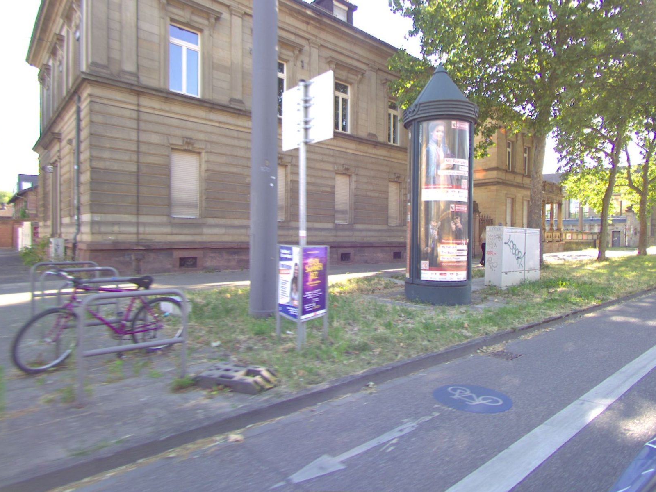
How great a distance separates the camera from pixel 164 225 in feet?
41.4

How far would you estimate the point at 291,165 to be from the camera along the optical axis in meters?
15.7

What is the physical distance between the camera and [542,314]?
24.8 feet

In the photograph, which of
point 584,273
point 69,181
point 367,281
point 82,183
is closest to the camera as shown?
point 367,281

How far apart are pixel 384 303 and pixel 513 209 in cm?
2413

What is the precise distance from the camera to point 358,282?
423 inches

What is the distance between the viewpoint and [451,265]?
8871mm

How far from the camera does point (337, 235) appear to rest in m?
17.4

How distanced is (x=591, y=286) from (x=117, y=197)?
13.7m

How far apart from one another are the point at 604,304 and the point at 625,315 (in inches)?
54.4

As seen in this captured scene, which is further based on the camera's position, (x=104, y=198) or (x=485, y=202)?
(x=485, y=202)

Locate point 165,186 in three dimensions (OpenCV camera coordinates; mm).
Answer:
(-5031, -1763, 12608)

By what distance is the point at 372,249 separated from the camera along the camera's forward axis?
18.7 metres

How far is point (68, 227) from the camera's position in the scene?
13.9 m

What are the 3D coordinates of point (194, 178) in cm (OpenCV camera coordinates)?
(-444, -217, 1356)

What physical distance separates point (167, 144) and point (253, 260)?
7929 mm

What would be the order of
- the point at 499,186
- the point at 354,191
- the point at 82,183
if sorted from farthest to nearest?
the point at 499,186
the point at 354,191
the point at 82,183

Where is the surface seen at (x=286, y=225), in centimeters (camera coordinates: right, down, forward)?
(-160, -76, 1561)

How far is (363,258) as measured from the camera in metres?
18.2

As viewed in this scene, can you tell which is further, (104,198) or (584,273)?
(584,273)

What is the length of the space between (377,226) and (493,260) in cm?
819

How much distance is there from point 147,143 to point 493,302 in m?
10.5

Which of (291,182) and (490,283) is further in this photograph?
(291,182)
